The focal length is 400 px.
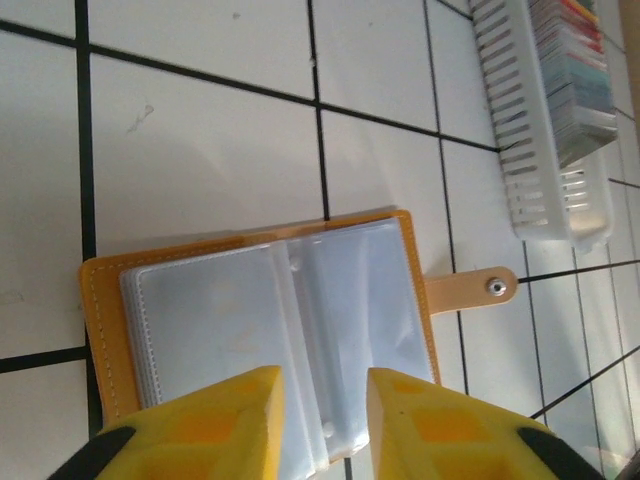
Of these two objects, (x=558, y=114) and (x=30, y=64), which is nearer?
(x=30, y=64)

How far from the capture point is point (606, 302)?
413 millimetres

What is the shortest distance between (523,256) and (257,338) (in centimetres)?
24.4

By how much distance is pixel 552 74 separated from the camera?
0.848 feet

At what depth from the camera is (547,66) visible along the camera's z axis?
26.0 centimetres

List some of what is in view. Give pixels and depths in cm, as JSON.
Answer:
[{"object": "tray", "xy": [530, 150], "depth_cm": 27.4}]

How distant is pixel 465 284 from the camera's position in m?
0.224

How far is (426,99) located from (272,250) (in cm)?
15.6

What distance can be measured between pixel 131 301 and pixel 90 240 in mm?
25

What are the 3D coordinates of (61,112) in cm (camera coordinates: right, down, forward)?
(-8.2, -4.1, 12.5)

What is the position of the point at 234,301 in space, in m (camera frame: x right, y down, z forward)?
(-0.031, 0.022, 0.144)

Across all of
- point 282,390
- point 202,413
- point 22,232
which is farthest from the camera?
point 22,232

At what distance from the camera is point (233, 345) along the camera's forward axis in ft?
0.463

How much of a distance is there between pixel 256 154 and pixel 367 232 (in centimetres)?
6.5

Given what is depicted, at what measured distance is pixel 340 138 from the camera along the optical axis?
0.654 ft

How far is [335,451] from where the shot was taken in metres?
0.167

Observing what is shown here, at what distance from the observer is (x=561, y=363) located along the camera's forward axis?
328 mm

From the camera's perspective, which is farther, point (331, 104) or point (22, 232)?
point (331, 104)
